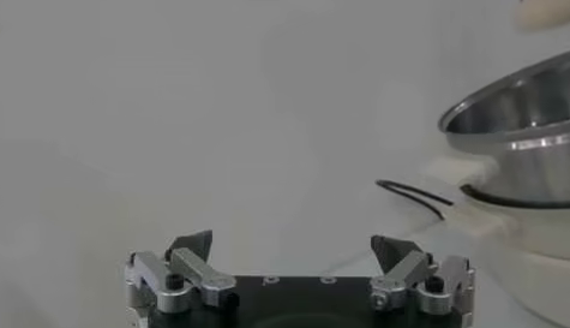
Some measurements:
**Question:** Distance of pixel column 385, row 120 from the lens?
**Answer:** Approx. 683 mm

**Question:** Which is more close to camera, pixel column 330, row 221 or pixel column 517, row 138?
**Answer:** Pixel column 517, row 138

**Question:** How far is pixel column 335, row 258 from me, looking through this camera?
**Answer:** Approx. 709 mm

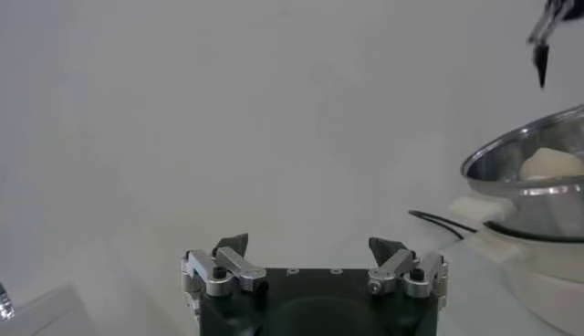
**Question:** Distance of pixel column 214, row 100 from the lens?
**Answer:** Approx. 642 mm

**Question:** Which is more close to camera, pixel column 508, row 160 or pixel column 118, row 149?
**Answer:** Pixel column 508, row 160

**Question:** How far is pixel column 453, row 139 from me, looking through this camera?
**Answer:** Approx. 669 mm

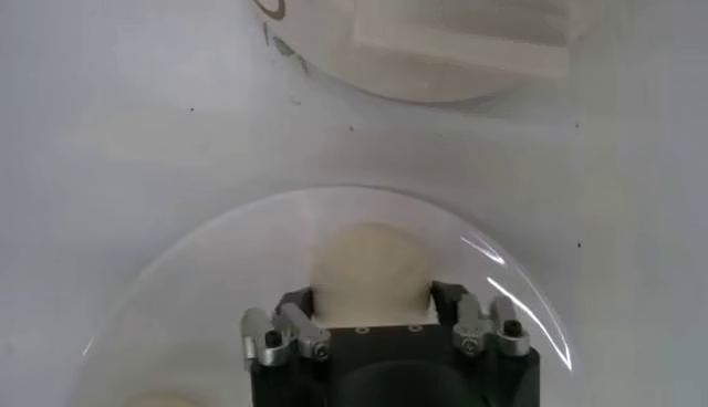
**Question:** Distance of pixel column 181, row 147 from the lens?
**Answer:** Approx. 240 mm

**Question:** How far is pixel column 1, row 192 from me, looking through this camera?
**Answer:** Approx. 224 mm

